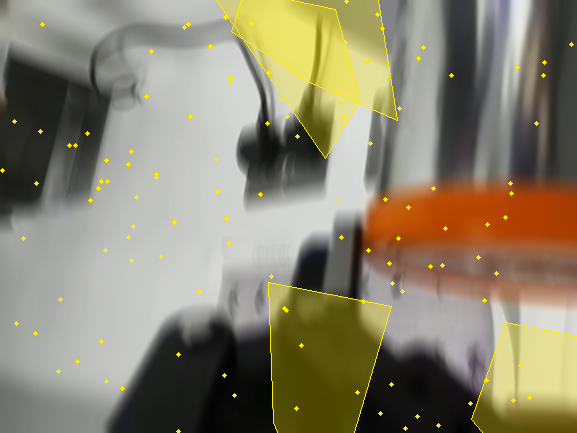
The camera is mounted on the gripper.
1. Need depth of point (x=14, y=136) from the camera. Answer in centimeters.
115.4 centimetres.
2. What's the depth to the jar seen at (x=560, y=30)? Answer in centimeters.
12.5 centimetres.
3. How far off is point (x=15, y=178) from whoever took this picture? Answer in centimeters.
115.4 centimetres.
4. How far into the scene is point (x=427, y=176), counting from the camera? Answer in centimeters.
13.6 centimetres.
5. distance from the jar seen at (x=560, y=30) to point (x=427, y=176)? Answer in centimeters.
3.9 centimetres.
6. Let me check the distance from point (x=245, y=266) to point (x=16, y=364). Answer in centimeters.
74.3 centimetres.
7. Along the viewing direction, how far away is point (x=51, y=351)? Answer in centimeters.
121.4 centimetres.
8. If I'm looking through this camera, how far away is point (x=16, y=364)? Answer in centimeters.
133.5 centimetres.
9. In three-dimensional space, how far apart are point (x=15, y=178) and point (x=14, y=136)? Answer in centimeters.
6.7 centimetres.
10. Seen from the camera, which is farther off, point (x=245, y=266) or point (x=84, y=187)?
Point (x=84, y=187).
